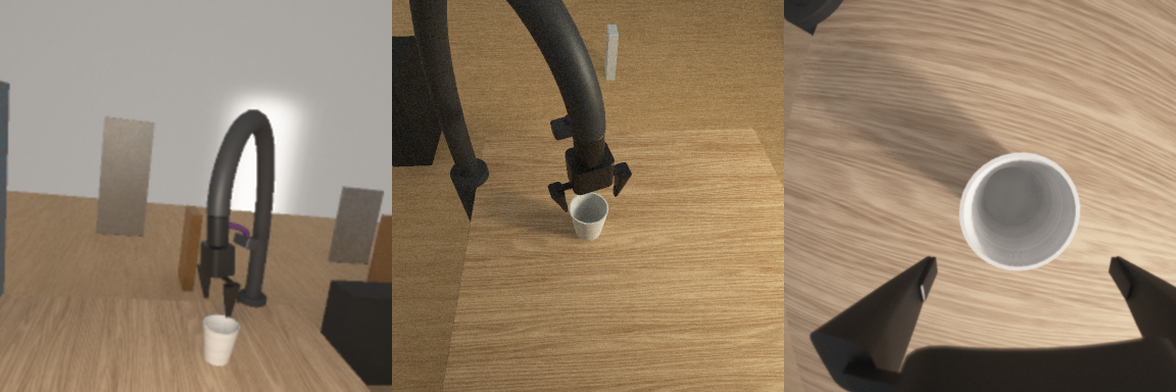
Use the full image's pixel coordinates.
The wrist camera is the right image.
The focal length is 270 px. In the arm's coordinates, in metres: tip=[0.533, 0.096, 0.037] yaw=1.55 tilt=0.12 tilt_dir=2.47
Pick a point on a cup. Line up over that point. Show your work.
Cup: pixel (1019, 212)
Where the gripper would land: (1008, 212)
Offset right in the image ≈ 0.011 m
Offset up in the image ≈ 0.000 m
Image right, in the arm's axes = (cos(yaw), sin(yaw)) = (cos(1.55), sin(1.55)) = (0.021, 1.000)
Image up, in the arm's axes = (-sin(yaw), cos(yaw)) = (-1.000, 0.021)
Move = offset right × image right + offset up × image up = 0.011 × (0.021, 1.000) + 0.000 × (-1.000, 0.021) = (0.000, 0.011) m
New position = tip + move = (0.533, 0.096) + (0.000, 0.011) = (0.533, 0.107) m
Length of the move = √(0.000² + 0.011²) = 0.011 m
Lined up before moving (within 0.02 m)? 0.011 < 0.02, so yes
